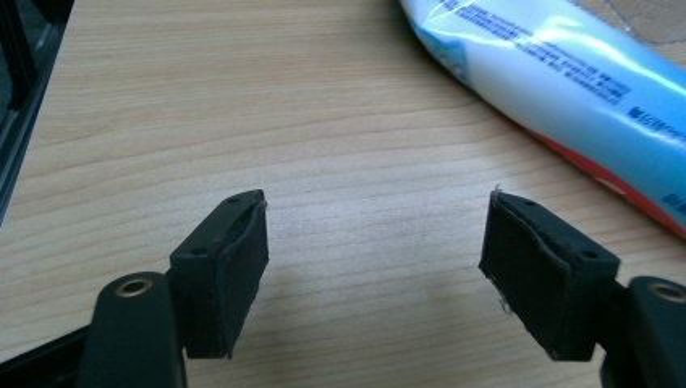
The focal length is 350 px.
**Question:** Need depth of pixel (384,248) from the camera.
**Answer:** About 4.8 inches from the camera.

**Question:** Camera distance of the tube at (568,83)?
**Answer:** It's about 4.7 inches away.

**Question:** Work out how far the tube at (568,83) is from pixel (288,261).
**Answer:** About 4.5 inches.

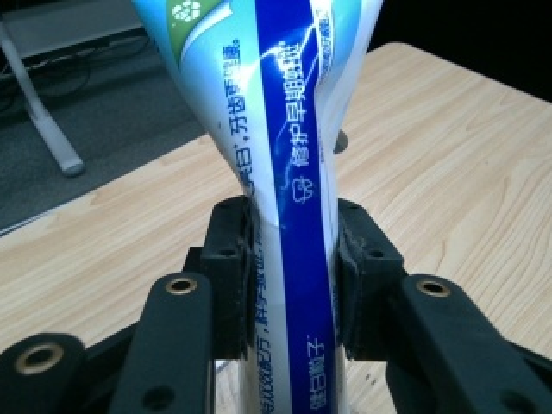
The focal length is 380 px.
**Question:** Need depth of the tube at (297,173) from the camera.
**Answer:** About 3.3 inches from the camera.

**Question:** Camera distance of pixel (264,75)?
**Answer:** It's about 3.3 inches away.

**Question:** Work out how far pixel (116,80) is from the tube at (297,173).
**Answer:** About 67.7 inches.

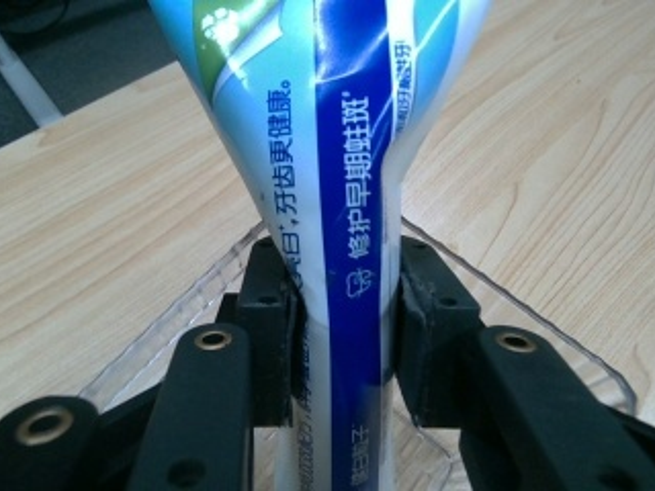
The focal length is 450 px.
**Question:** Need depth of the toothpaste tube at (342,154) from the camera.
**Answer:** About 2.7 inches from the camera.

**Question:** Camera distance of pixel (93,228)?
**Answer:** It's about 9.3 inches away.

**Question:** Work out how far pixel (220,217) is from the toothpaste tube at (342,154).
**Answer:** About 7.5 inches.

